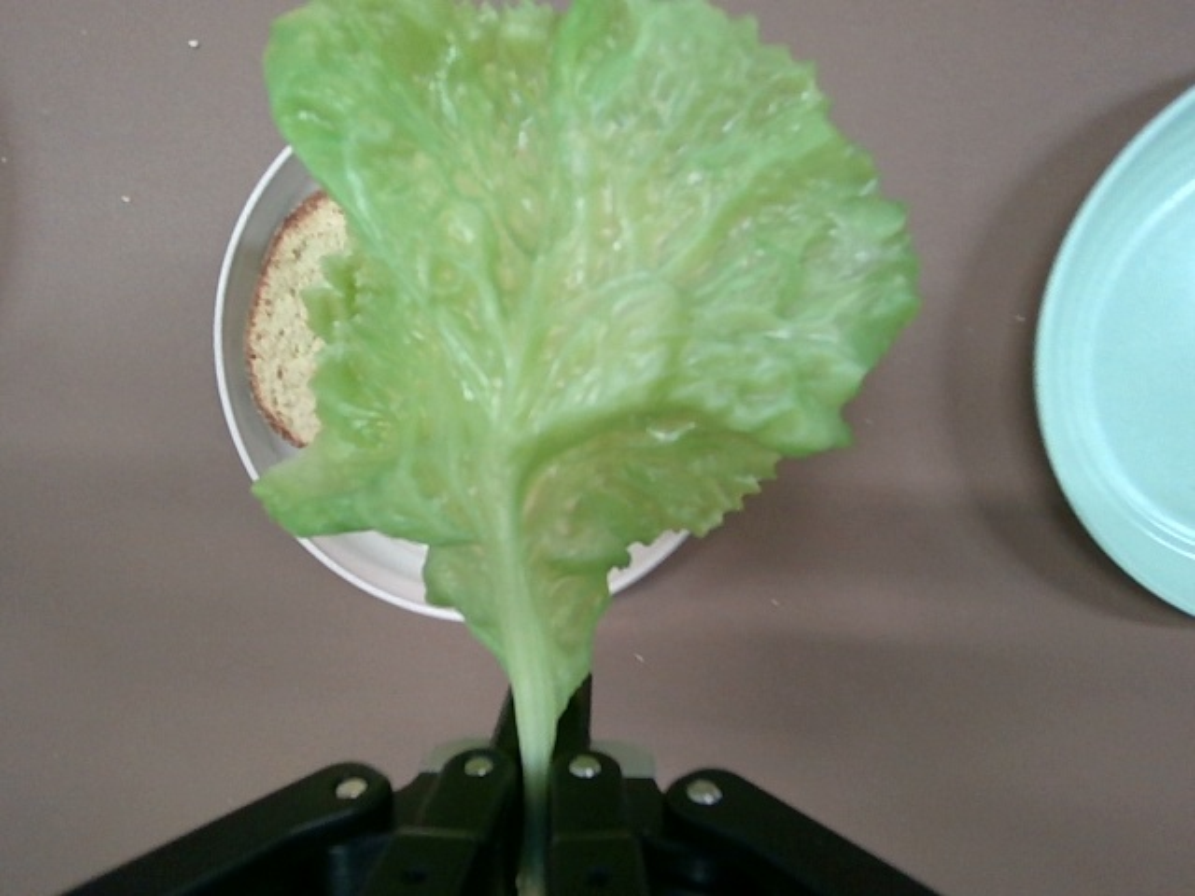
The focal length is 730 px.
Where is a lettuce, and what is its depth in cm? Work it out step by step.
Position in the image: (620, 288)
Opposite edges: (269, 91), (742, 497)
Apparent span = √((742 - 269)² + (497 - 91)²) = 623 px
Physical span ≈ 10.4 cm
Depth = focal length · physical span / apparent span = 730 · 10.4 / 623 = 12.2 cm
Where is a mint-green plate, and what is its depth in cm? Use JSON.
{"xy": [1113, 374], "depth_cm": 25.4}
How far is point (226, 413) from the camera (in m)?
0.27
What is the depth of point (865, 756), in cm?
29.2
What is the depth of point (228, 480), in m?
0.31
